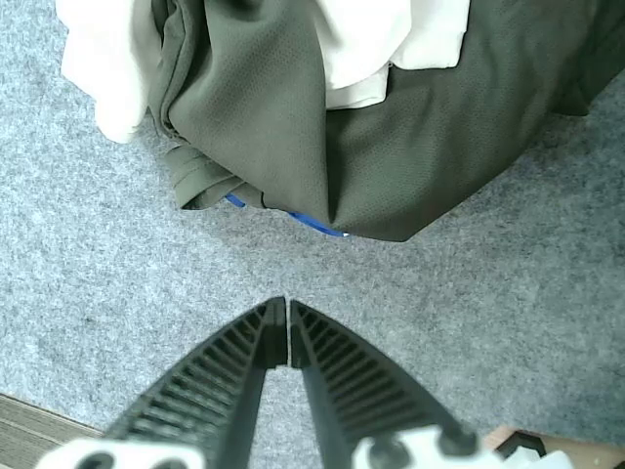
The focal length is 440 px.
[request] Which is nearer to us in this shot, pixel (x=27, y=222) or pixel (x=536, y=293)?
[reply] I'd say pixel (x=536, y=293).
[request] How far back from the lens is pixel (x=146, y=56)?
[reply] 185 millimeters from the camera.
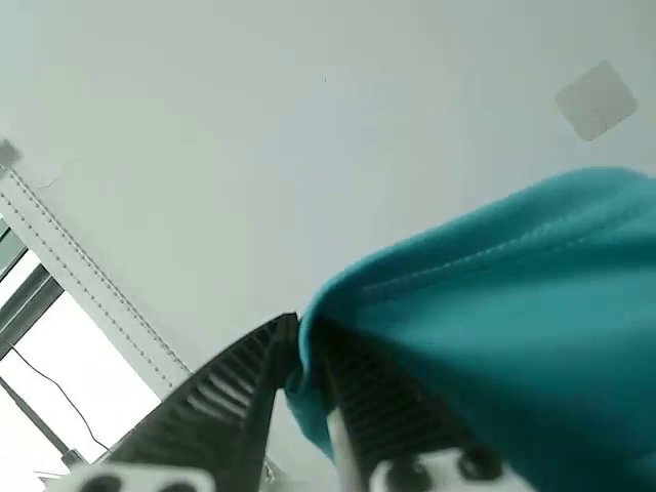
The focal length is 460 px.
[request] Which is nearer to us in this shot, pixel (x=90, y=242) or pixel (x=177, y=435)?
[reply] I'd say pixel (x=177, y=435).
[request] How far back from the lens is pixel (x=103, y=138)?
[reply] 525 millimeters from the camera.
